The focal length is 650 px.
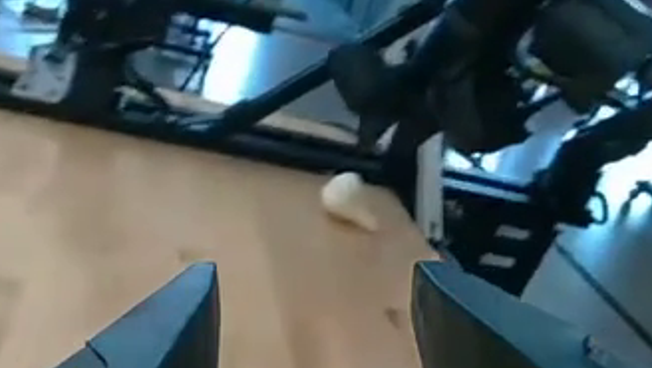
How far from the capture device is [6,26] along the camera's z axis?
3340 millimetres

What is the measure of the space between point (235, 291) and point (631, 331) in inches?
95.02

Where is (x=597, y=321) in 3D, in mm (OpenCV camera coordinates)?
(1001, 512, 2513)

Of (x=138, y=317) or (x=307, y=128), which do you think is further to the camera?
(x=307, y=128)

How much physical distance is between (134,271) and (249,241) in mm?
123

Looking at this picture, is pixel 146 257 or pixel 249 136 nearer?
pixel 146 257

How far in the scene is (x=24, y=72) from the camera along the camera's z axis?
0.671 meters

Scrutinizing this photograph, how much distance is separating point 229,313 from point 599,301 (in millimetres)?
2524

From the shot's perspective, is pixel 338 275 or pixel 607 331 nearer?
pixel 338 275

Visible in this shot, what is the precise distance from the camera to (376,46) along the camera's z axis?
2.310ft

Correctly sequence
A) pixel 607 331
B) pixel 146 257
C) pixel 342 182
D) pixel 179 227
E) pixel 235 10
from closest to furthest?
1. pixel 146 257
2. pixel 179 227
3. pixel 342 182
4. pixel 235 10
5. pixel 607 331

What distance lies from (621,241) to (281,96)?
312.1 cm

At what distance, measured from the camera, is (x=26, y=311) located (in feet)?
1.300

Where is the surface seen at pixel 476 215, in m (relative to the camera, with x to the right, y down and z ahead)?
(0.182, 0.039, 0.822)

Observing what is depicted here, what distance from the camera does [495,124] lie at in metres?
0.488

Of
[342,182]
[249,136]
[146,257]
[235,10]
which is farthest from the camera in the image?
[235,10]

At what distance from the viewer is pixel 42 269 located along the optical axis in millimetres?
438

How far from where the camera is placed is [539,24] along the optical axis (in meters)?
0.451

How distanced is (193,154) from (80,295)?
293 mm

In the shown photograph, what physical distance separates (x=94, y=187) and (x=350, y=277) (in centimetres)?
24.3

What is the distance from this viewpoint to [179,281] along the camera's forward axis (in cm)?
9.6

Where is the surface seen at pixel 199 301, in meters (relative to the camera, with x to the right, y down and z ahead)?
(-0.018, 0.016, 0.087)

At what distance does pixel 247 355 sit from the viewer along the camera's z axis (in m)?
0.432
